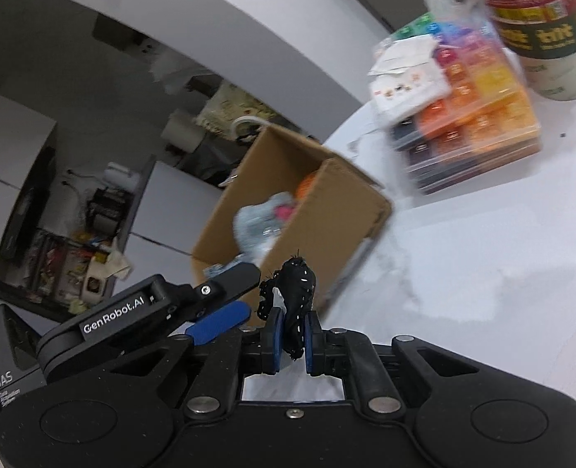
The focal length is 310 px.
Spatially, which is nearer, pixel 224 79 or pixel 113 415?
pixel 113 415

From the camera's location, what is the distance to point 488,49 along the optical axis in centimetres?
18.5

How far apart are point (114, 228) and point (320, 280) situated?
5.817 ft

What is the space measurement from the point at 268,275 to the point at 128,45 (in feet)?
8.74

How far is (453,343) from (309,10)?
1.13 m

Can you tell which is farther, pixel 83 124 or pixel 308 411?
pixel 83 124

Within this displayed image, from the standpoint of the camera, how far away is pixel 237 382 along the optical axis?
0.07m

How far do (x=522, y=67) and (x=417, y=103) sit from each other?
115 mm

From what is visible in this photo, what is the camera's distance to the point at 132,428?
1.72 inches

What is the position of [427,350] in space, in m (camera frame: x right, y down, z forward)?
(0.040, 0.034, 0.079)

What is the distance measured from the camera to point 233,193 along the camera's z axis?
0.37 meters

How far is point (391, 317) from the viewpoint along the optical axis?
249mm

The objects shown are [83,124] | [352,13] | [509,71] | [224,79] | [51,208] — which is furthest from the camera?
[83,124]

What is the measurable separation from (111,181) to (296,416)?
6.691 feet

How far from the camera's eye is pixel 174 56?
2.970 ft

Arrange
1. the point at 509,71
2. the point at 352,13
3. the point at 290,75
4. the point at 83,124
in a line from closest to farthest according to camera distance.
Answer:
the point at 509,71 → the point at 290,75 → the point at 352,13 → the point at 83,124

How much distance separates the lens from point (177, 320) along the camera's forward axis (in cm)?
14.9

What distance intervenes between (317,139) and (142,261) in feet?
3.59

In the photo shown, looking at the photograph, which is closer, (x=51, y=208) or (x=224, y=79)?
(x=224, y=79)

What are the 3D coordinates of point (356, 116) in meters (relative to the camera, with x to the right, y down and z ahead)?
(0.094, -0.164, 0.400)

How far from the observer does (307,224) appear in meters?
0.25

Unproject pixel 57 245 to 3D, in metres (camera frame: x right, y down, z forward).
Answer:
(-1.437, 0.063, 1.525)

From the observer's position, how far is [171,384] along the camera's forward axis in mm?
66
